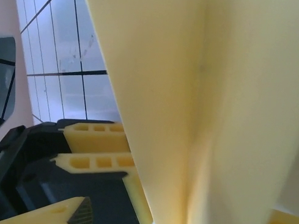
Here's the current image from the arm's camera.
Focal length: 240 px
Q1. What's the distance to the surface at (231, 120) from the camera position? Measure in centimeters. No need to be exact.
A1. 11

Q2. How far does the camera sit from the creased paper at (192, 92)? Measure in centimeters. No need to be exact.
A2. 12

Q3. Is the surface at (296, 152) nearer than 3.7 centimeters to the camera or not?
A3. No

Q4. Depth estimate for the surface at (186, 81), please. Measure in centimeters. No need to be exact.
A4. 12

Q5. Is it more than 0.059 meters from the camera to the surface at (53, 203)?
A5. Yes

